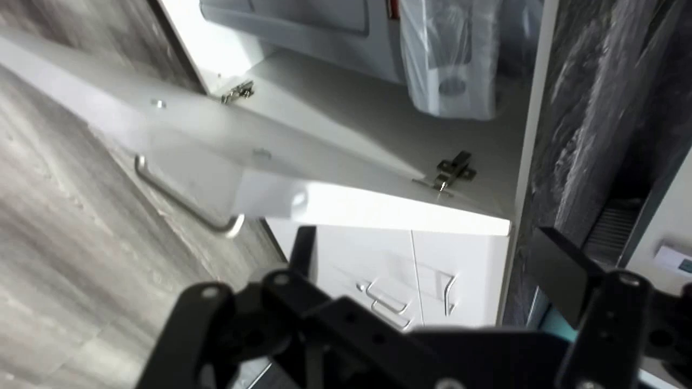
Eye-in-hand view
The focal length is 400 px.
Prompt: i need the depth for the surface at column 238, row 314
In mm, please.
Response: About 110 millimeters.

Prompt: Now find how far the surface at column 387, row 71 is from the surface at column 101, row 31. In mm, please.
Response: About 544 millimeters.

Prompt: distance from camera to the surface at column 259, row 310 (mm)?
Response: About 112 millimeters.

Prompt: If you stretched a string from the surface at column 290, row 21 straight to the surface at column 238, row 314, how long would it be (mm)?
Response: About 475 millimeters.

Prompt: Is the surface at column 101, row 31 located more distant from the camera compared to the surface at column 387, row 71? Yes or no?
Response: Yes.

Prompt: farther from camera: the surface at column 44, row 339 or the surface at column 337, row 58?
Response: The surface at column 44, row 339.

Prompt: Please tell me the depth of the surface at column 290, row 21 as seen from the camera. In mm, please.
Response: About 507 millimeters.

